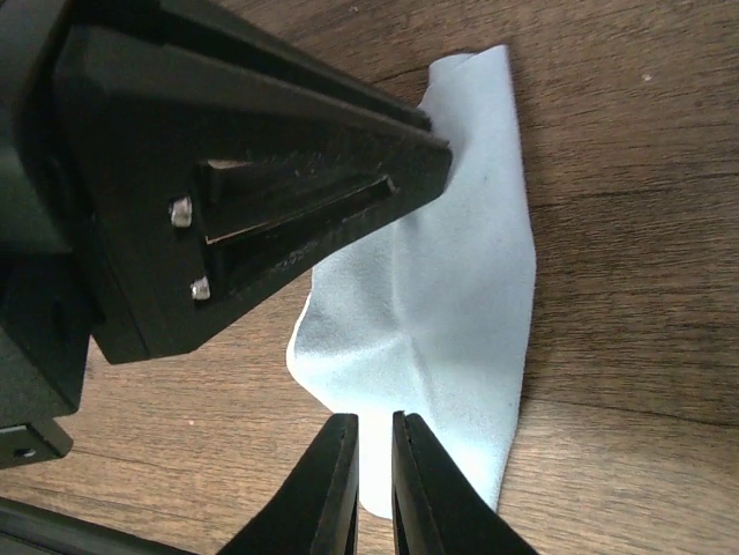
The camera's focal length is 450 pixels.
- farther target (point (340, 194), point (201, 460)): point (201, 460)
- depth at point (343, 453): 76 millimetres
- Distance (point (721, 513), point (340, 194)): 120 millimetres
- point-to-point distance point (401, 449)–point (201, 460): 144 millimetres
- nearest pick (point (401, 449), point (146, 382)): point (401, 449)
